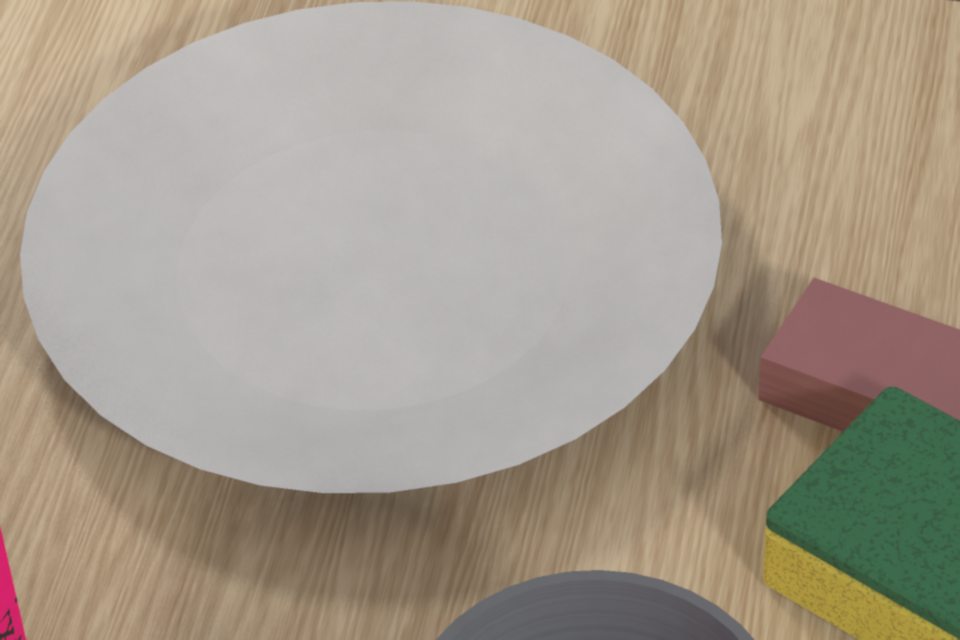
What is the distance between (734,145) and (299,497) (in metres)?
0.191

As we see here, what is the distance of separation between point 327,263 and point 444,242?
0.036m

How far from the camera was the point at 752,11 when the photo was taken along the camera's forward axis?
975 mm

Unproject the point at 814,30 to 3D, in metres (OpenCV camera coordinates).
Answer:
(0.108, -0.093, 0.967)

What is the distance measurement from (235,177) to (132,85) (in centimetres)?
4.4

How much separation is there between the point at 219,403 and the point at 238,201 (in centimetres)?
8.9

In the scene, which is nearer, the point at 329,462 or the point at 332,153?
the point at 329,462

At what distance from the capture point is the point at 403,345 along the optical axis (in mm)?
870

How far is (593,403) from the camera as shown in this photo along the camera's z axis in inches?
32.84

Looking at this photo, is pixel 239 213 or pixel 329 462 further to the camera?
pixel 239 213

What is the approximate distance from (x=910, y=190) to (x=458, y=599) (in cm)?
20.7

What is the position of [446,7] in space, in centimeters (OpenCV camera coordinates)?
(-1.1, -9.9, 95.1)

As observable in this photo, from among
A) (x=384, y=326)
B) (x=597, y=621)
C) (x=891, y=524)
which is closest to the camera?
(x=597, y=621)

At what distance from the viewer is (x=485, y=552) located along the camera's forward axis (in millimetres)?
821

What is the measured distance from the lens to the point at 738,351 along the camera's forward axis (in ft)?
2.854

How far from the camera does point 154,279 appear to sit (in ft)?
2.916

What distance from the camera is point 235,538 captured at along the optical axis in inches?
32.56

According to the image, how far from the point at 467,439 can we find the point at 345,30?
176 mm

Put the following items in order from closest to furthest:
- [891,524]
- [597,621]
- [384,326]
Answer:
[597,621], [891,524], [384,326]

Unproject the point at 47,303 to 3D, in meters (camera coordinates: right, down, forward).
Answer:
(-0.125, -0.005, 0.867)

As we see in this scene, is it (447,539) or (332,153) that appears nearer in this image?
(447,539)

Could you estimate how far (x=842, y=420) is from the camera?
33.22 inches

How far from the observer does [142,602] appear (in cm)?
81.2
